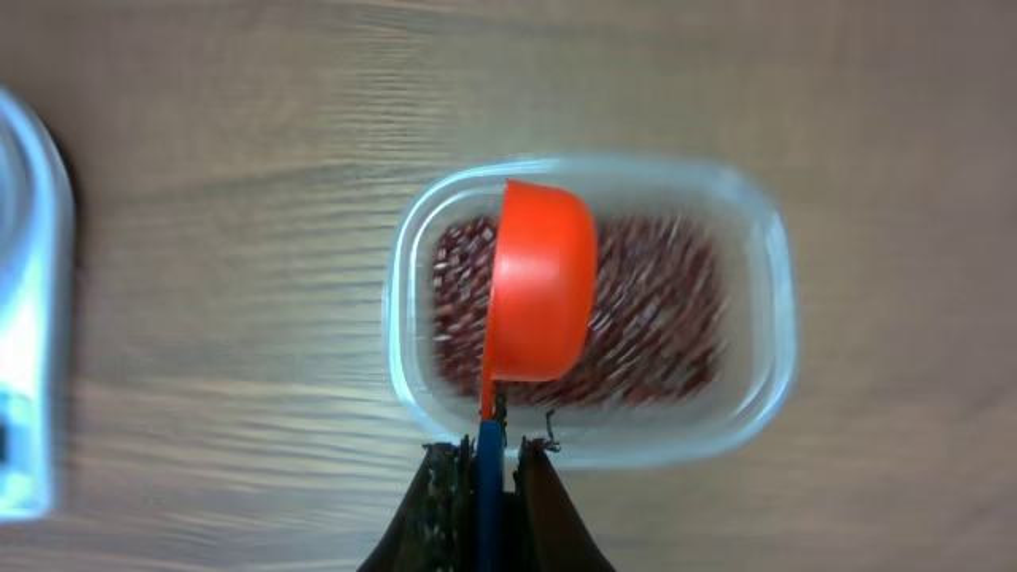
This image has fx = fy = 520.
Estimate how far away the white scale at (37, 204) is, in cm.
26.5
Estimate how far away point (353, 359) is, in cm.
27.1
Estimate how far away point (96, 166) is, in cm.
28.2
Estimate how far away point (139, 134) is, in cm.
28.4
